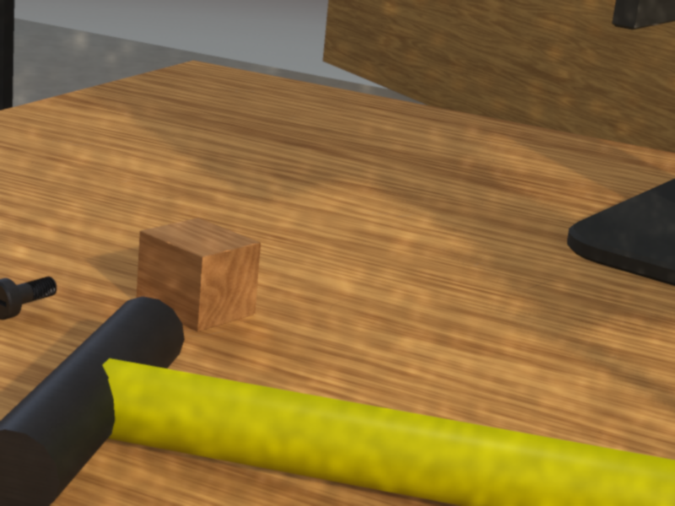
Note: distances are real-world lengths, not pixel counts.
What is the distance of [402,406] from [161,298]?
11.2cm

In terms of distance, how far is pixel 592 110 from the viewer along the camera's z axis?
4.393 meters

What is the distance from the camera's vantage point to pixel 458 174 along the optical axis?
0.764m

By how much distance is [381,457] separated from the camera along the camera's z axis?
39.5cm

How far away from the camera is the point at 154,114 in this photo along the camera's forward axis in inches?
32.68

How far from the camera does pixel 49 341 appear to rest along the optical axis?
1.611 ft

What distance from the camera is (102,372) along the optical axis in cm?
41.2

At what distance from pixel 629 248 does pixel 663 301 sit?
43 mm

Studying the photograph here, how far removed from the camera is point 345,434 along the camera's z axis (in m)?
0.397

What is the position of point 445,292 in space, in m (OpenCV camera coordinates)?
(0.047, 0.017, 0.580)

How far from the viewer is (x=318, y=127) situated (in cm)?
83.8

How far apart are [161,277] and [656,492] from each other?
218 millimetres

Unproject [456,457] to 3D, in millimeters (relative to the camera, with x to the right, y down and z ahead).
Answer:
(35, 59, 391)

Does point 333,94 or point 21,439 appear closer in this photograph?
point 21,439

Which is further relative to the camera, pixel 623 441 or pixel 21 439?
pixel 623 441

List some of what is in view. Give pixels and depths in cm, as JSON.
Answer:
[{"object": "bolt", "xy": [23, 294], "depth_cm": 50.7}]

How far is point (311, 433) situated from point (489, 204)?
0.337 meters

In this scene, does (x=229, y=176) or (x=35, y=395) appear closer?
(x=35, y=395)
